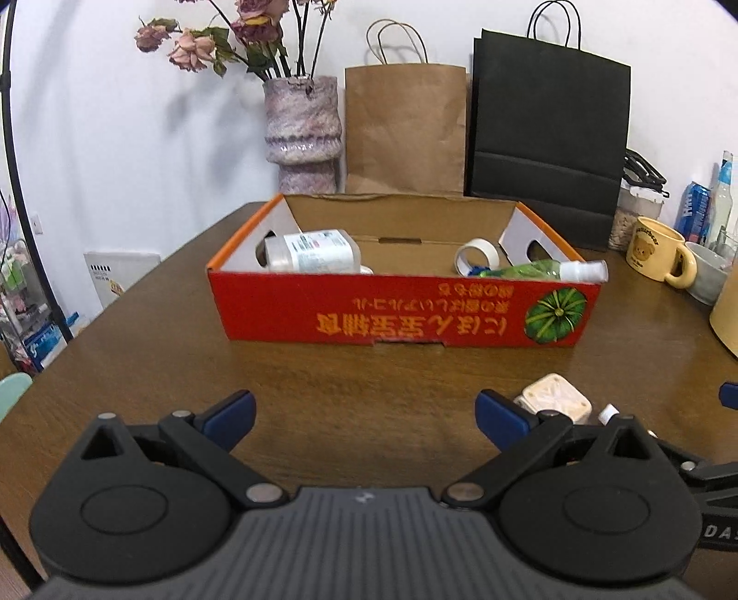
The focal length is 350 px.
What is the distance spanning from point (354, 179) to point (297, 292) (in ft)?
1.287

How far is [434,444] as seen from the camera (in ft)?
0.680

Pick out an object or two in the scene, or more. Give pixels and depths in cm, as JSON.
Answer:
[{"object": "white bottle", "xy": [313, 251], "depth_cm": 30.4}, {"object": "red cardboard box", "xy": [401, 314], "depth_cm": 26.6}, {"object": "tape roll", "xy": [477, 256], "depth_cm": 36.4}, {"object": "black bag", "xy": [548, 134], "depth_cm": 41.8}, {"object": "brown paper bag", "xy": [406, 129], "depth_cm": 50.4}, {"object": "flower vase", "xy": [302, 134], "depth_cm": 48.4}]

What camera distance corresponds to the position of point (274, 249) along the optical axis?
1.011 ft

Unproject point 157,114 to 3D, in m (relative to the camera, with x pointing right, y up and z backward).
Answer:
(-0.499, 0.463, -0.614)

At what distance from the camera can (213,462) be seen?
0.067 metres

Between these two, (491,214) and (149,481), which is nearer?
(149,481)

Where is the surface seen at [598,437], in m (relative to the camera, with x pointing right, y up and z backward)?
(0.064, -0.036, -0.075)

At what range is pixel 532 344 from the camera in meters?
0.279

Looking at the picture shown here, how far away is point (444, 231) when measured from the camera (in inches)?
18.08

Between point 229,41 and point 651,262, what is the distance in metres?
0.804

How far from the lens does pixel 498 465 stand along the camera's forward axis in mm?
68

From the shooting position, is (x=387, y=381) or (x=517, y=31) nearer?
(x=387, y=381)

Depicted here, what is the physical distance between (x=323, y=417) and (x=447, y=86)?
0.512 m

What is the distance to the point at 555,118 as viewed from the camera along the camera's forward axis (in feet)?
1.315

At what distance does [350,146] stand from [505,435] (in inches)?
22.10

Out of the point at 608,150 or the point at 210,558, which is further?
the point at 608,150

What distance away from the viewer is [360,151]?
555 mm
